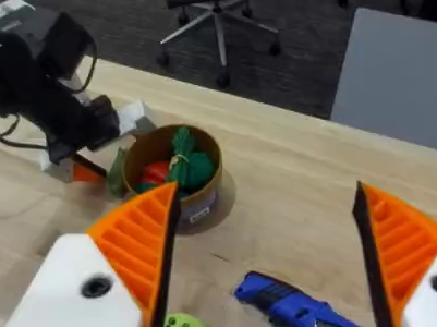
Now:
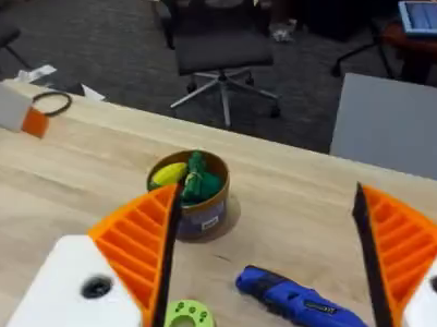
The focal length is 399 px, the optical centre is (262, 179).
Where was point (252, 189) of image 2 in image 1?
[249, 168]
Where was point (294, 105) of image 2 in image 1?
[296, 40]
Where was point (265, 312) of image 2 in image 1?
[268, 324]
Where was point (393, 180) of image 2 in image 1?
[418, 157]
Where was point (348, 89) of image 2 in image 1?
[359, 28]
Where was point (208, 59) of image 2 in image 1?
out of view
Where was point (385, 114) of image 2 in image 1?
[399, 58]
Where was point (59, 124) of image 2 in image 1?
hidden
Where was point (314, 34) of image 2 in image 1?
out of view
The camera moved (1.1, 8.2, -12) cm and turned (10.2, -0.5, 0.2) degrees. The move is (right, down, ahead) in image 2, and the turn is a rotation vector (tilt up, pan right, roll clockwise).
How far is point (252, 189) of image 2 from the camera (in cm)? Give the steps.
Match in image 1: (249, 168)
Lens distortion: small
Corrected for the turn = (249, 168) rotated by (-10.2, 0.5, -0.2) degrees = (252, 240)
Shift in y = 240 - 189 = 51 px
Pixels from centre = 240 - 179 = 61 px
Depth = (focal length · move down - pixels from centre · move ahead) / shift = (399 · 8.2 - 61 · (-12)) / 51 = (3271.8 - (-732)) / 51 = 4003.8 / 51 = 78.5 cm
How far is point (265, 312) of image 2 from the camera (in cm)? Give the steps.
Match in image 1: (268, 324)
Lens distortion: small
Corrected for the turn = (268, 324) rotated by (-10.2, 0.5, -0.2) degrees = (273, 411)
Shift in y = 411 - 312 = 99 px
Pixels from centre = 411 - 179 = 232 px
Depth = (focal length · move down - pixels from centre · move ahead) / shift = (399 · 8.2 - 232 · (-12)) / 99 = (3271.8 - (-2784)) / 99 = 6055.8 / 99 = 61.2 cm
